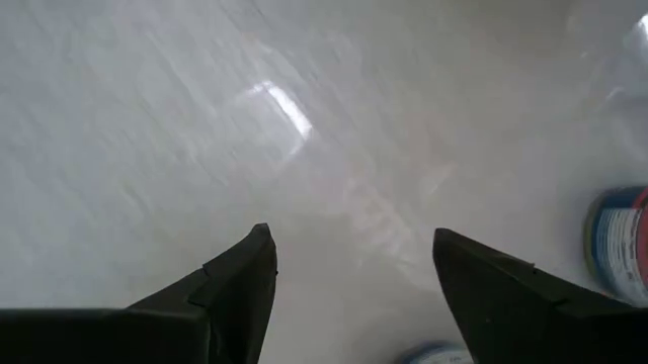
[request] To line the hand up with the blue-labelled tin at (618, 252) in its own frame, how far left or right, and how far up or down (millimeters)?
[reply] right 161mm / down 50mm
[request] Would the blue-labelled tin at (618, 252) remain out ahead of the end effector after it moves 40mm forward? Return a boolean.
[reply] true
